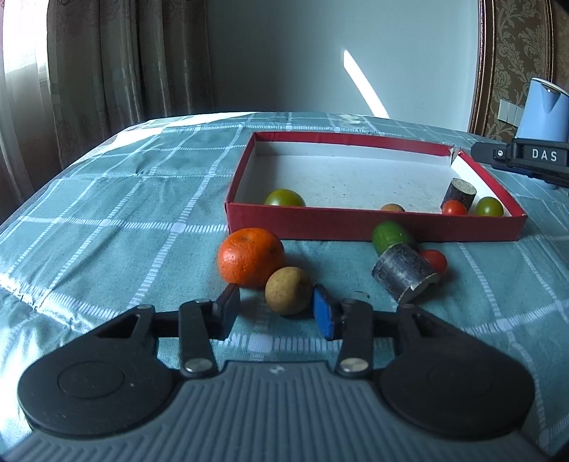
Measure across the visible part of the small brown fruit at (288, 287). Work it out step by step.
Physical size ≈ 2.9 cm
Edge pixels: (285, 315), (291, 266)
Size in the image = √((291 - 285)² + (315 - 266)²) = 49 px
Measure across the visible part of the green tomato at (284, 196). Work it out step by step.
Physical size ≈ 2.9 cm
Edge pixels: (267, 196), (302, 198)
Size in the image = √((302 - 267)² + (198 - 196)²) = 35 px
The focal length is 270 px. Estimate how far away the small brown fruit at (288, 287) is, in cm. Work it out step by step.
Distance = focal length · physical size / size in the image = 270 · 2.9 / 49 = 16.0 cm
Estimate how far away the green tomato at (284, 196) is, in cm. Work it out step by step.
Distance = focal length · physical size / size in the image = 270 · 2.9 / 35 = 22.4 cm
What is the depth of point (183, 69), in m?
1.002
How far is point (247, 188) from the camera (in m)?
0.286
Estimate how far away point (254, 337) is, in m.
0.146
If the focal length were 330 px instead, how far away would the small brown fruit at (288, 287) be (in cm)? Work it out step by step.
Distance = focal length · physical size / size in the image = 330 · 2.9 / 49 = 19.5 cm
